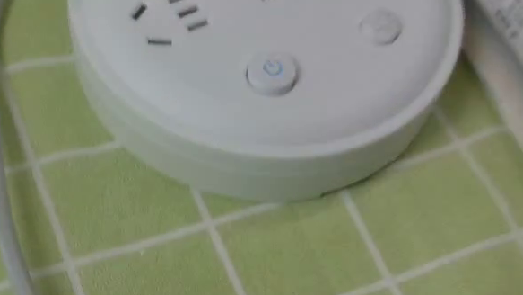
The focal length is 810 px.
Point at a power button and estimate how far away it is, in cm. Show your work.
Position in the image: (272, 73)
Edge pixels: (245, 75), (298, 75)
Span in the image = 298 - 245 = 53 px
Physical span ~ 1.7 cm
Distance from the camera = focal length * physical span / span in the image = 810 * 1.7 / 53 = 26.0 cm
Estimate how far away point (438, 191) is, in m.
0.287
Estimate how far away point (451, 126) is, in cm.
29.8
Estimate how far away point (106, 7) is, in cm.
27.4
